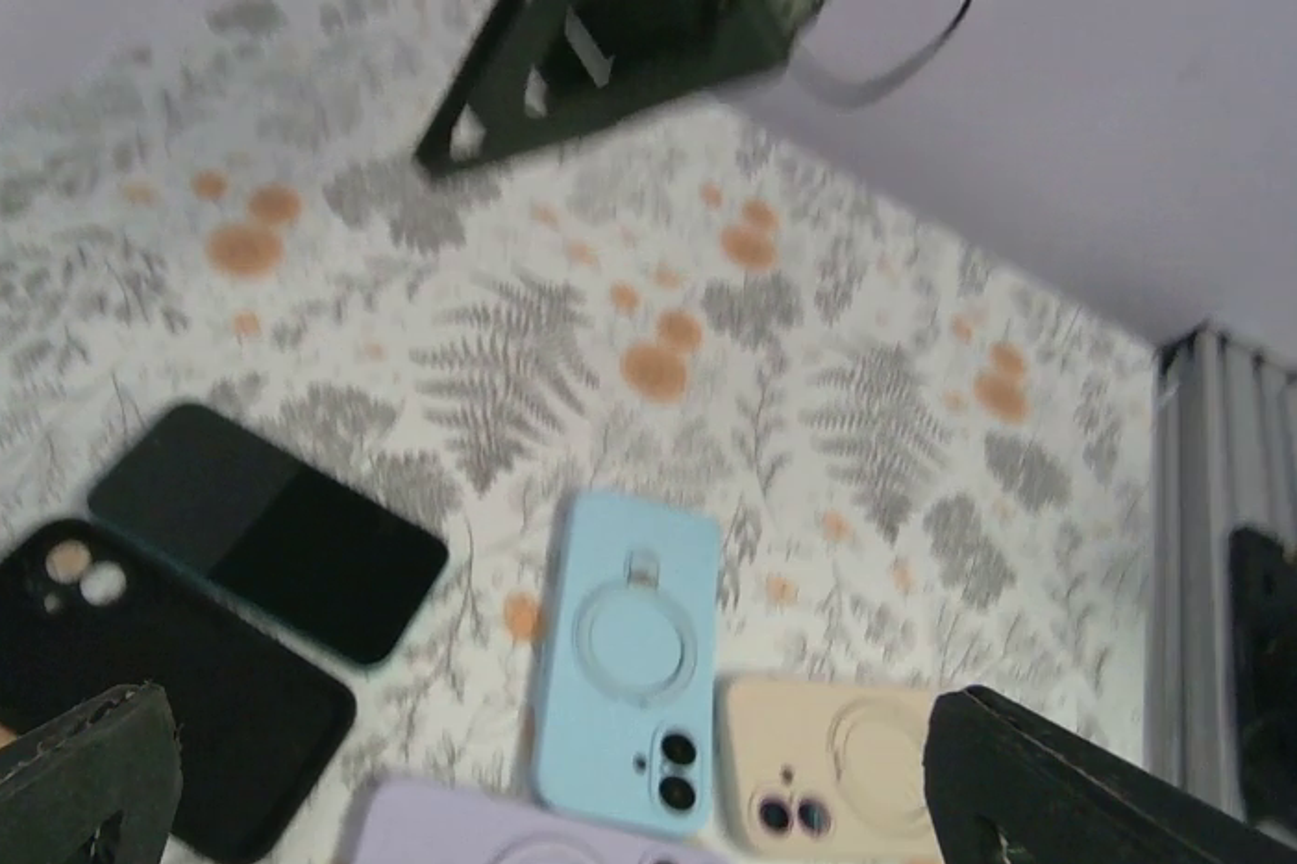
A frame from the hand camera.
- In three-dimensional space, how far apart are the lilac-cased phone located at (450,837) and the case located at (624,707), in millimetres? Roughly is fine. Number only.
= 89
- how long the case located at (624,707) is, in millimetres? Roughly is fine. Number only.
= 147
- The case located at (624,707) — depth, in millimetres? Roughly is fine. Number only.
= 342
